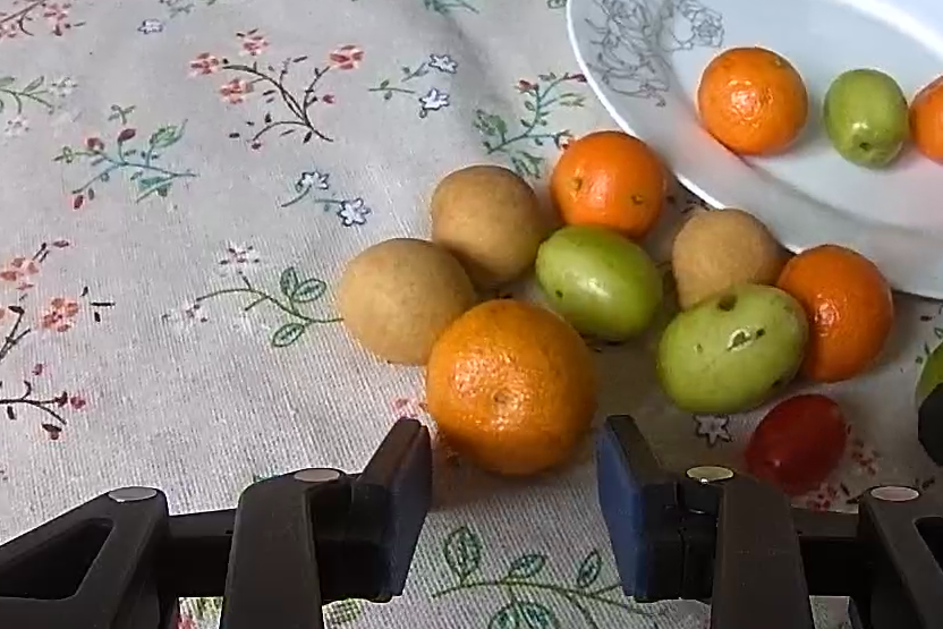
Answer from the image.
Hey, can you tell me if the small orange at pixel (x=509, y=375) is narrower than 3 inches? yes
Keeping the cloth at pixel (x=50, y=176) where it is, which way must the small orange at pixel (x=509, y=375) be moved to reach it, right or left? left
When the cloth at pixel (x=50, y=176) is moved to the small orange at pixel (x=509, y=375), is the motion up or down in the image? down
